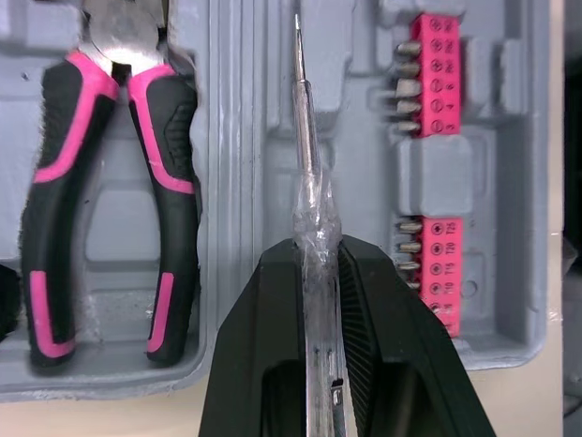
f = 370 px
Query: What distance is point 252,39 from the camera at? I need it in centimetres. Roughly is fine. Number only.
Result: 14
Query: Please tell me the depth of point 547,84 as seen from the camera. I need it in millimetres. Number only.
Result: 147
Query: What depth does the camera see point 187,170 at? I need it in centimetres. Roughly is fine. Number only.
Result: 13
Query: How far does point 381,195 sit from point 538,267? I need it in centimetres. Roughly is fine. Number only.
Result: 7
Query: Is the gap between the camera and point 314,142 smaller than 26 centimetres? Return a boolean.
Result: True
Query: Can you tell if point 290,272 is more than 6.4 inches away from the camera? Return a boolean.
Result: False
